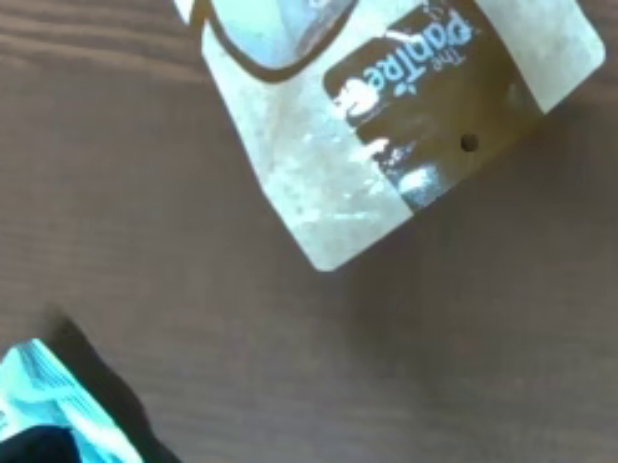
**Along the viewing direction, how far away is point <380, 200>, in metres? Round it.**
Around 0.32 metres.

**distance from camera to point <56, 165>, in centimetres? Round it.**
36 centimetres, roughly.

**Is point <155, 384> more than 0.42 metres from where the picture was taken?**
no

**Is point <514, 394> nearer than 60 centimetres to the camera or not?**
yes

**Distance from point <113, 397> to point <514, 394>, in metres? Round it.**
Approximately 0.15 metres.

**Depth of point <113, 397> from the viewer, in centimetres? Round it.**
Point <113, 397> sits about 33 centimetres away.

